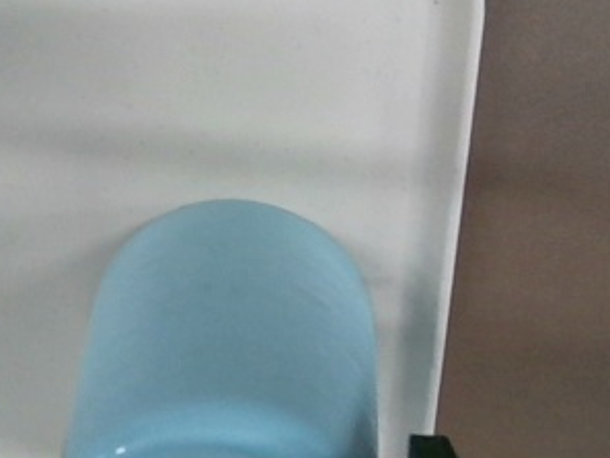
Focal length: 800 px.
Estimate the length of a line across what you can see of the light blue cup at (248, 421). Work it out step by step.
Physical size ≈ 5.5 cm
Edges: (72, 421), (376, 421)
Apparent size = 376 − 72 = 304 px
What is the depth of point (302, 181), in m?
0.20
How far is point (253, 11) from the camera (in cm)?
19.0
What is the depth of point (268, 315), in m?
0.15
